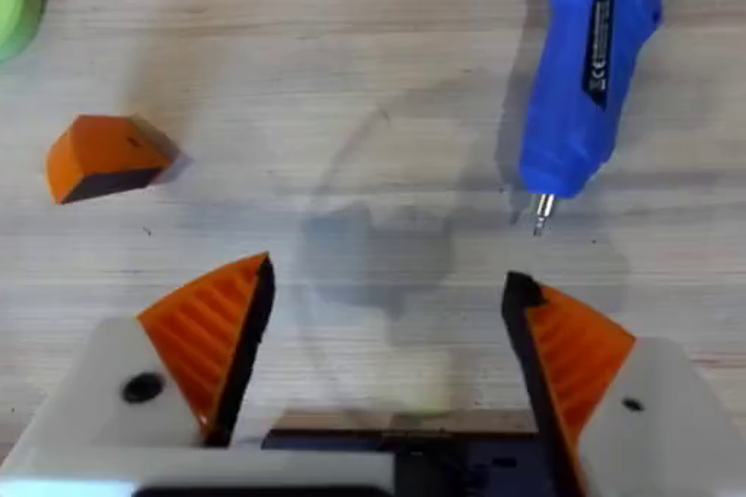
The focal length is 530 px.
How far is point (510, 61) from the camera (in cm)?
29.6
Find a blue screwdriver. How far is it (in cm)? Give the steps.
Position in the image: (579, 91)
Edge pixels: (529, 100), (618, 119)
Apparent size = sqrt((618 - 529)**2 + (119 - 100)**2) = 91 px
True size ~ 4.4 cm
Depth = focal length * true size / apparent size = 530 * 4.4 / 91 = 25.6 cm
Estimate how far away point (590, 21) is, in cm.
25.1
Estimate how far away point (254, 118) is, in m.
0.310
